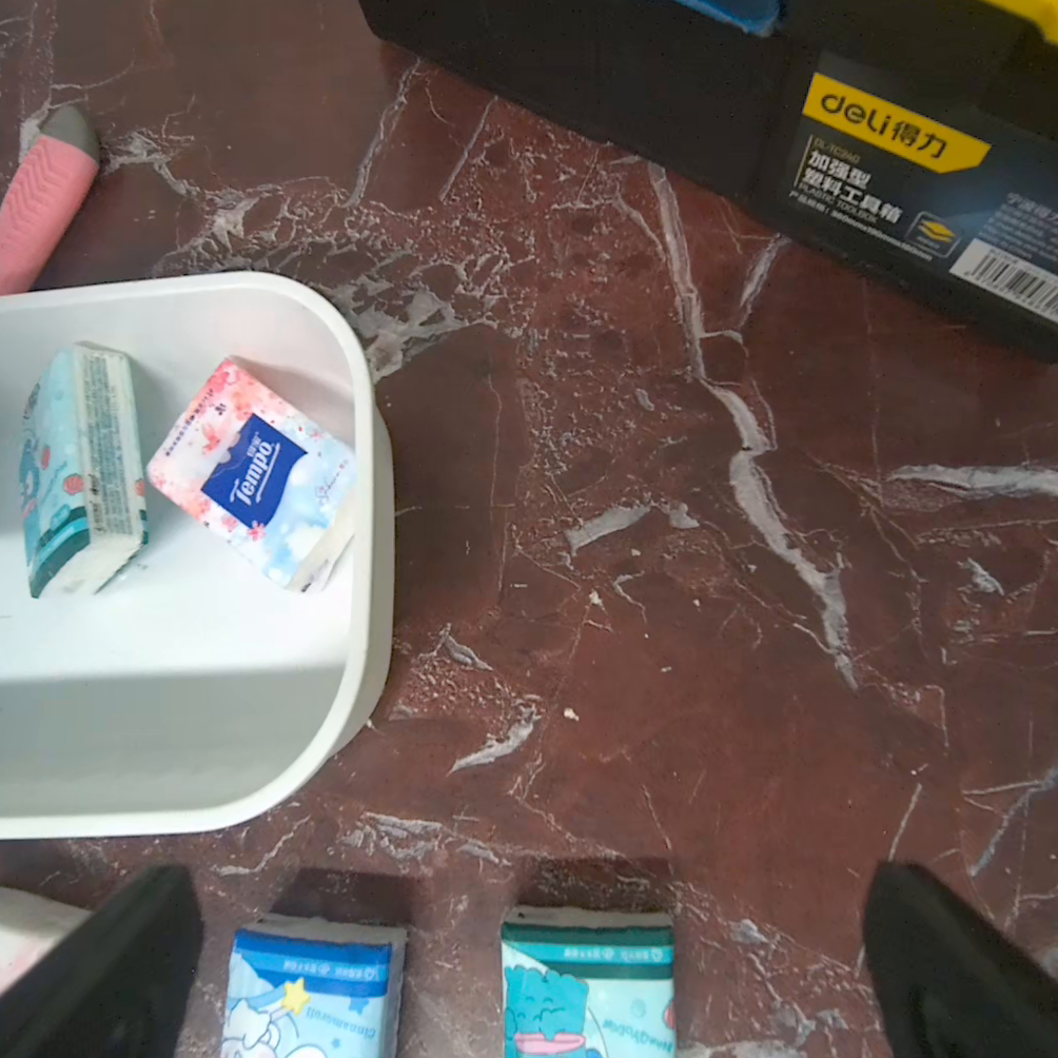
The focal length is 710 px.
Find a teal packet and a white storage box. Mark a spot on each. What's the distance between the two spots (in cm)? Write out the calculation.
Teal packet: at (590, 1024), depth ~ 20.9 cm
White storage box: at (140, 708), depth ~ 27.1 cm
Gap in the image plane ~ 18.0 cm
Depth gap = 27.1 - 20.9 = 6.2 cm
Total distance = sqrt(gap in the image plane**2 + depth gap**2) = sqrt(18.0**2 + 6.2**2) = 19.0 cm
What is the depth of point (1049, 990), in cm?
7.0
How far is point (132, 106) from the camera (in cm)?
34.9
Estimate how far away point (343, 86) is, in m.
0.338
